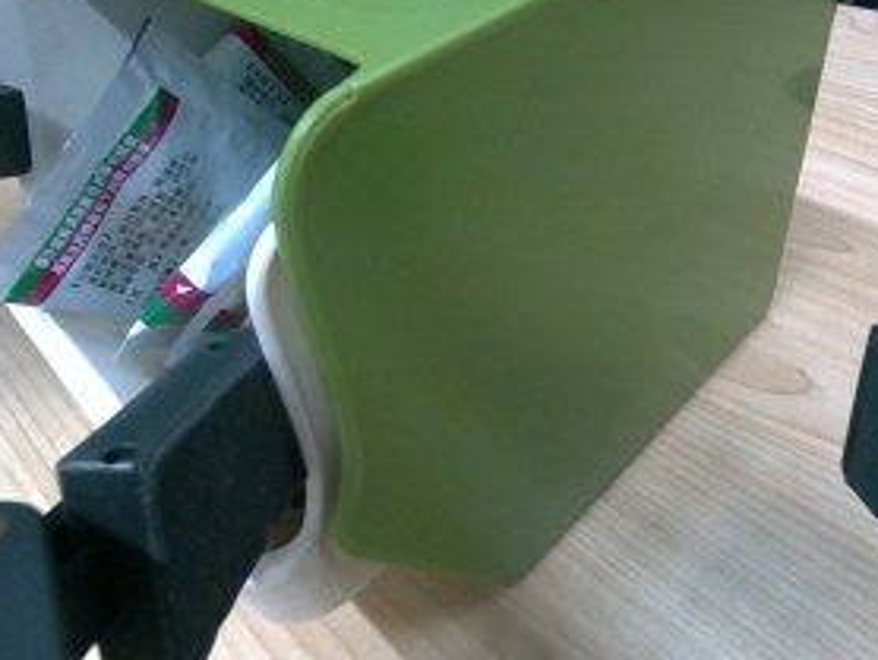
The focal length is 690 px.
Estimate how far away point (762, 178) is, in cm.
16.1
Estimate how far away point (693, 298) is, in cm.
16.2
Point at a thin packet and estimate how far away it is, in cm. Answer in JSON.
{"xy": [172, 150], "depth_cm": 16.2}
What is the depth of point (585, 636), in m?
0.154
